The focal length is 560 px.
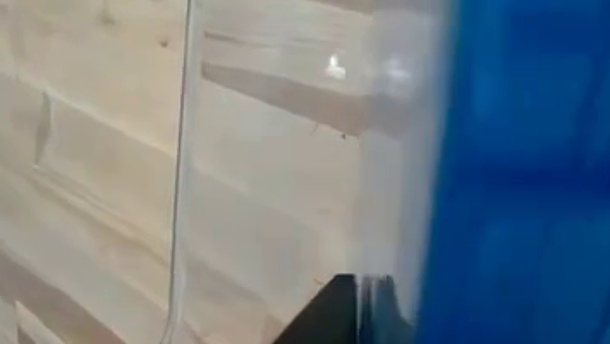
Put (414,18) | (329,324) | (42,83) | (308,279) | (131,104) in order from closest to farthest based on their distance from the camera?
(329,324) → (414,18) → (308,279) → (131,104) → (42,83)

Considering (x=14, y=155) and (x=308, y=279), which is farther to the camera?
(x=14, y=155)

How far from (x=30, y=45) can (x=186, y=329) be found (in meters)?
0.20

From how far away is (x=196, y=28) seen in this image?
0.26 m

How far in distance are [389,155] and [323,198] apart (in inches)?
1.45

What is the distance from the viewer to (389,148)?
0.20 meters

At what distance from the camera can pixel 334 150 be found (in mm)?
218

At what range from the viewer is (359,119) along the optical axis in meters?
0.21

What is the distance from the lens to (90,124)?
1.068 feet

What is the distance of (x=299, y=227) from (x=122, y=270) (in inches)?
5.82

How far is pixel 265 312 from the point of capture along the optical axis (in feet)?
0.85

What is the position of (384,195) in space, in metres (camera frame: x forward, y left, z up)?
(0.207, -0.030, -0.009)

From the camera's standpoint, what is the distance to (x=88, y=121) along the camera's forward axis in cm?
32.7

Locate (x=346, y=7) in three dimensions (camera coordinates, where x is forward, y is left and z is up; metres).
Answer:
(0.204, -0.015, 0.059)

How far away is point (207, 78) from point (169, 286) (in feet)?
0.39

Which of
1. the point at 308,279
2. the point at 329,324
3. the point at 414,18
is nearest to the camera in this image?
the point at 329,324

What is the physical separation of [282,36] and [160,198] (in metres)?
0.12

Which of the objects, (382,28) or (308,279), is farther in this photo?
(308,279)

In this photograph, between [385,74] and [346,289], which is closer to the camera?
[346,289]

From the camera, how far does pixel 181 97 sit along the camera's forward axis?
0.886 ft

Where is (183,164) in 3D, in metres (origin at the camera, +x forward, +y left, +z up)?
(0.279, 0.060, 0.003)

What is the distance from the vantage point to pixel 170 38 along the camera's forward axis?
26.8 centimetres

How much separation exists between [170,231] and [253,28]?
121 mm
